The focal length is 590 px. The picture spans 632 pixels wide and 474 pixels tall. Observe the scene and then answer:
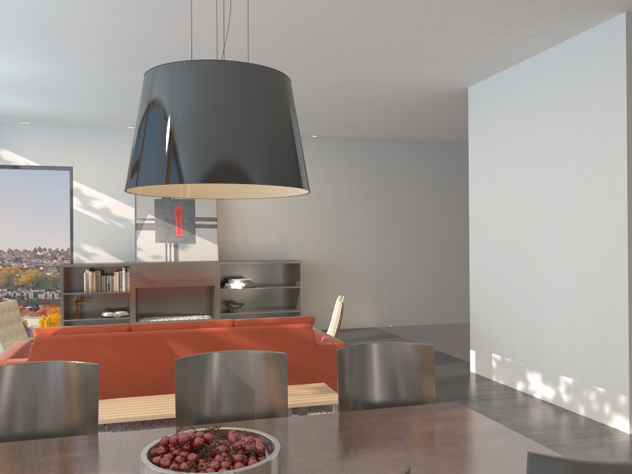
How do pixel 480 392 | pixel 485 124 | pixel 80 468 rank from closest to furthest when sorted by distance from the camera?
pixel 80 468 < pixel 480 392 < pixel 485 124

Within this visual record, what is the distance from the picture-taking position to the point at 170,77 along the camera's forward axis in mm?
1644

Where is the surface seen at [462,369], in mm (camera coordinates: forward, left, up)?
(6645, -1638, -1489)

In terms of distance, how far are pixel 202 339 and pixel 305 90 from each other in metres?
3.38

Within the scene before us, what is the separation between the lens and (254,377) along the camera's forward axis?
8.55ft

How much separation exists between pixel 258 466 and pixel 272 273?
25.2 feet

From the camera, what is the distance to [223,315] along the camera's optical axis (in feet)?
30.0

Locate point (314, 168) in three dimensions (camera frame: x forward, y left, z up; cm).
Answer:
(973, 2, 112)

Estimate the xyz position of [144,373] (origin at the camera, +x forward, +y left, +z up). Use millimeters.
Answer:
(4352, 1261, -1005)

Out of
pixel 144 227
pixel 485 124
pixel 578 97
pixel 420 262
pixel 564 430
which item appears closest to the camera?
pixel 564 430

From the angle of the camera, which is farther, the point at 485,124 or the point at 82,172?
the point at 82,172

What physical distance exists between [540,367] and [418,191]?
5230 mm

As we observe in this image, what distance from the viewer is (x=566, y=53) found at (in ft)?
16.6

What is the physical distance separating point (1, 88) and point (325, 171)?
4904mm

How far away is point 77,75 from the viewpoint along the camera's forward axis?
603 centimetres

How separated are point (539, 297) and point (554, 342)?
0.43 m

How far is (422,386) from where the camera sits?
9.07 feet

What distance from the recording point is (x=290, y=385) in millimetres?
4486

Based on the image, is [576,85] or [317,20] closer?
[317,20]

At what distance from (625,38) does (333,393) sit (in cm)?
341

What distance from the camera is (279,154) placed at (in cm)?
167

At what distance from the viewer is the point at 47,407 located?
7.82ft

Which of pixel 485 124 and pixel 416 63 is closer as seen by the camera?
pixel 416 63
